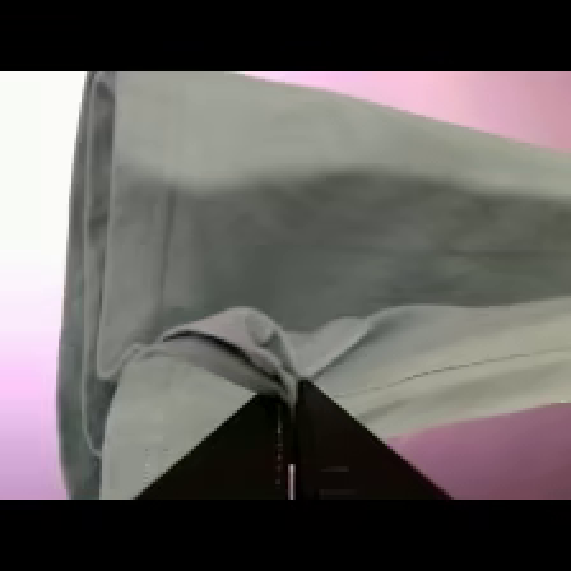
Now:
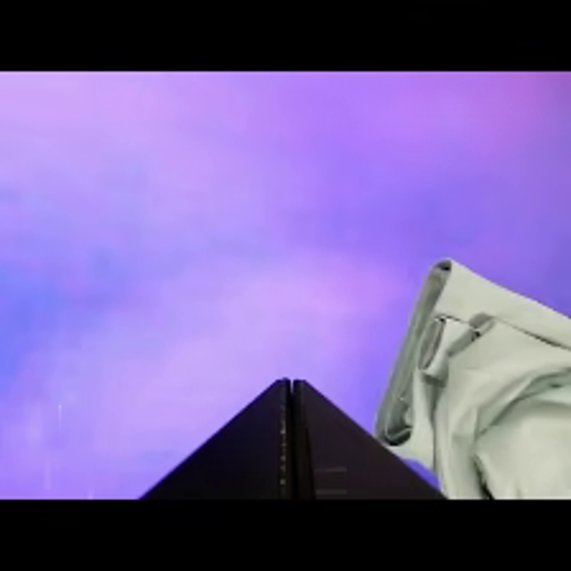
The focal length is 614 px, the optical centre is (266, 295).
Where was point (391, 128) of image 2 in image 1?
out of view
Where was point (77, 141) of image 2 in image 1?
out of view
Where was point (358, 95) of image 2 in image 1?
out of view
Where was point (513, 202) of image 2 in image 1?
out of view
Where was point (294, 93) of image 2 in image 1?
out of view
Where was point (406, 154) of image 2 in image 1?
out of view
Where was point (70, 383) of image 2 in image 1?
out of view
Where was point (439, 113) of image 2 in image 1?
out of view
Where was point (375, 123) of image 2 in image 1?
out of view
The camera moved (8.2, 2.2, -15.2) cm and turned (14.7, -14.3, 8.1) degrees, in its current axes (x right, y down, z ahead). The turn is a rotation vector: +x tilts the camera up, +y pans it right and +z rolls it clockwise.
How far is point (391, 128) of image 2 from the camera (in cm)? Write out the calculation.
Same point in image 1: out of view, so can't triangulate
Estimated depth ~ 44.9 cm
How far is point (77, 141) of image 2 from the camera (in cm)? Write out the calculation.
Same point in image 1: out of view, so can't triangulate
Estimated depth ~ 38.2 cm
